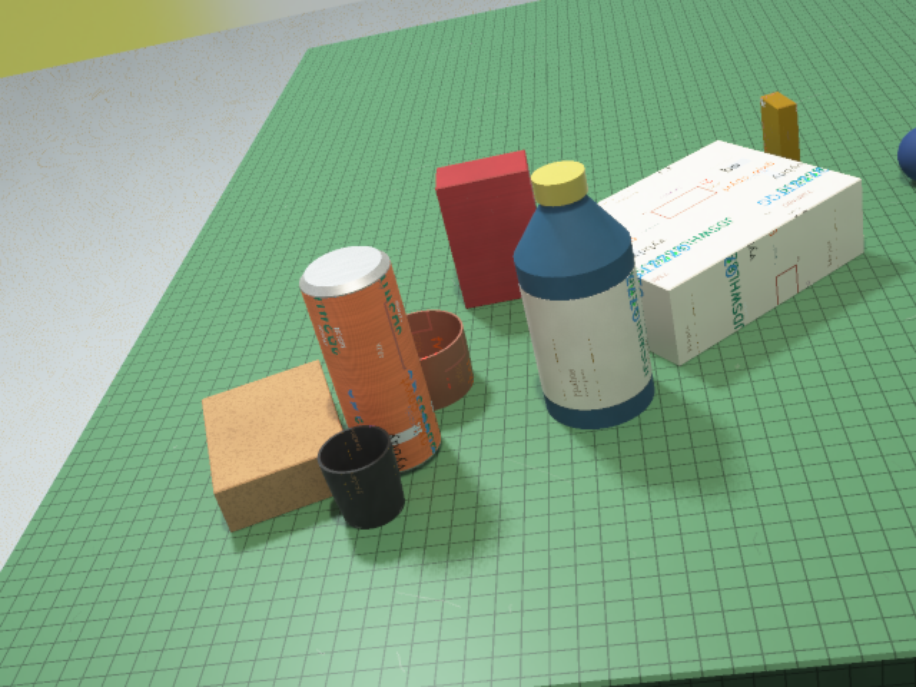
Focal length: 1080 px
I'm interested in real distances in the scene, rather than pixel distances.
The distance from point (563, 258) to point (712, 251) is 13.5 centimetres.
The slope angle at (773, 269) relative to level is 90 deg.
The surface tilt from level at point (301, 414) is 0 deg.
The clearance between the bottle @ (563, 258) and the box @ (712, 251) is 1.8 centimetres.
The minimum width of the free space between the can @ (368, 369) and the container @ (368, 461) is 0.4 centimetres.
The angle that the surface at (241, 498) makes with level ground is 90 deg.
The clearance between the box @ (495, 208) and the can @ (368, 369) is 13.9 centimetres.
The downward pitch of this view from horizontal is 31 deg.
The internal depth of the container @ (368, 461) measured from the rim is 4.2 centimetres.
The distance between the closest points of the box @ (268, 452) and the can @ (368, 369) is 0.4 centimetres.
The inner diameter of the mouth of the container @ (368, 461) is 4.0 centimetres.
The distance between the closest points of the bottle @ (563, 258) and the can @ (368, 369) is 6.8 centimetres.
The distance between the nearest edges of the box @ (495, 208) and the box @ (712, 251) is 1.1 centimetres.
